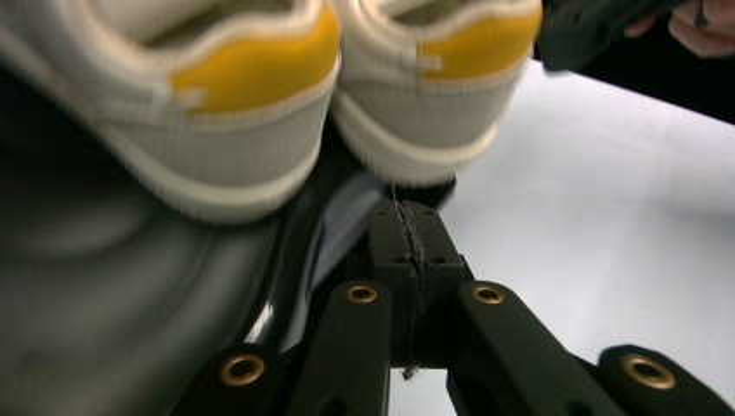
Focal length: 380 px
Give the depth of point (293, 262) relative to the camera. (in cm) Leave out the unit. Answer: 12.5
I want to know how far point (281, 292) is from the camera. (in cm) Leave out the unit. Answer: 11.8
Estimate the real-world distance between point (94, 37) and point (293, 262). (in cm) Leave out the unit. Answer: 7.9
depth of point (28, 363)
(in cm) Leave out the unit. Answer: 10.1
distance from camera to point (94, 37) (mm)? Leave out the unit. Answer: 75
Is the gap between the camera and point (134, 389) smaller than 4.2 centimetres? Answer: no
